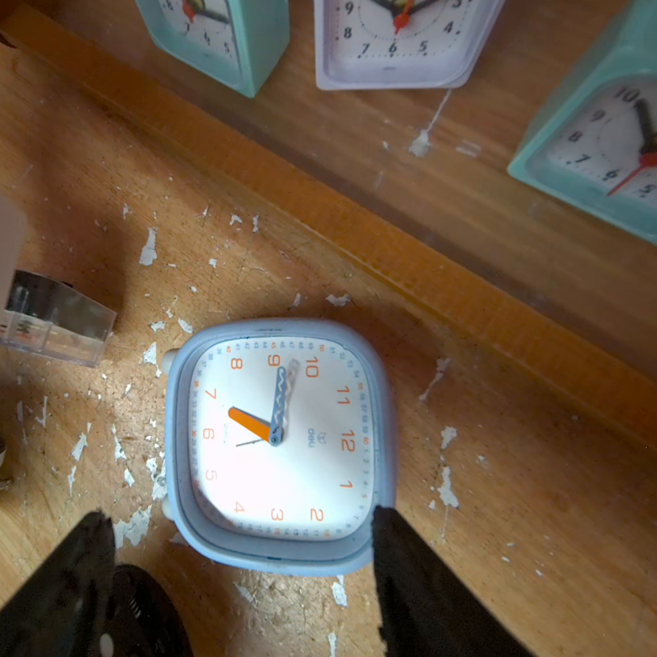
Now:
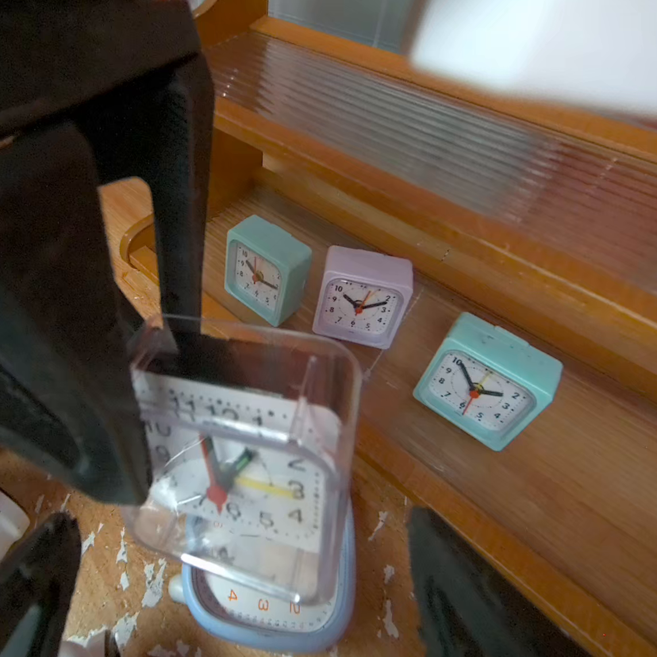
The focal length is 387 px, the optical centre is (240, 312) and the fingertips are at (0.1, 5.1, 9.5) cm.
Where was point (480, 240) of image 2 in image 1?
out of view
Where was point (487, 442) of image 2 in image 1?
[651, 236]
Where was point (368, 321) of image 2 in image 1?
[424, 35]
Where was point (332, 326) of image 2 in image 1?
[353, 67]
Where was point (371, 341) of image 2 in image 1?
[429, 78]
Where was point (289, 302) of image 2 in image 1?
[262, 40]
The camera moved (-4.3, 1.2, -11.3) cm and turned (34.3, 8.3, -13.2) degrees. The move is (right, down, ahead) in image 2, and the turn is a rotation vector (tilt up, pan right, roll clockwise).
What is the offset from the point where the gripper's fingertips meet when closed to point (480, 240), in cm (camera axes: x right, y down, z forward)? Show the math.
Match in image 1: out of view, so can't triangulate
Estimated depth ≈ 16.4 cm
Right of the camera ≈ 10.2 cm
Down from the camera ≈ -2.8 cm
Offset = (right, down, depth) - fingertips = (10.2, -2.8, 16.4) - (0.1, 5.1, 9.5) = (10.1, -7.9, 6.9) cm
If I closed now, would that point be between the fingertips? no
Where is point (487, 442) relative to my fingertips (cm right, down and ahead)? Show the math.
Match in image 1: (651, 236)
Lens distortion: small, but non-square pixels can throw off triangulation
Estimated depth ≈ 25.3 cm
Right of the camera ≈ 16.3 cm
Down from the camera ≈ 8.0 cm
Offset = (right, down, depth) - fingertips = (16.3, 8.0, 25.3) - (0.1, 5.1, 9.5) = (16.2, 2.9, 15.8) cm
If I closed now, would that point be between the fingertips? no
